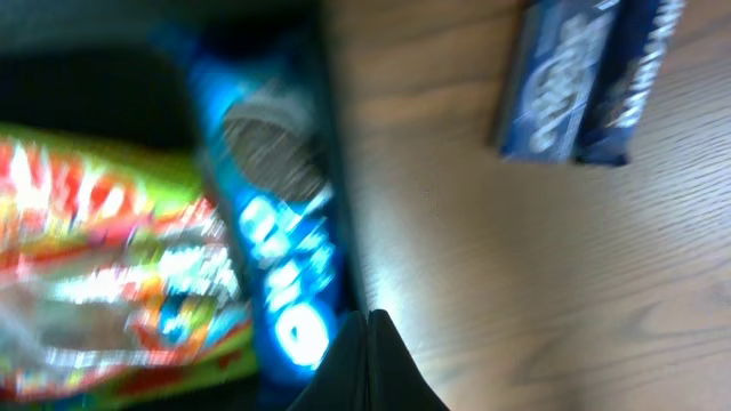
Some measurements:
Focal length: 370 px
Could you work out the distance between the surface at (703, 236) and the surface at (170, 260), in inches? Round it.
14 inches.
distance from camera to the surface at (170, 260), in inches? Round it.
7 inches.
How far back from the lens is the surface at (88, 135), in inches? Round it.
6 inches.
The surface at (199, 208) to the surface at (674, 339), how far, in inches? Round it.
15 inches.
the surface at (703, 236) or the surface at (313, 54) nearer to camera
The surface at (313, 54).
How much greater is the camera distance to the surface at (674, 339) than to the surface at (88, 190), in inches? Round it.
6 inches.
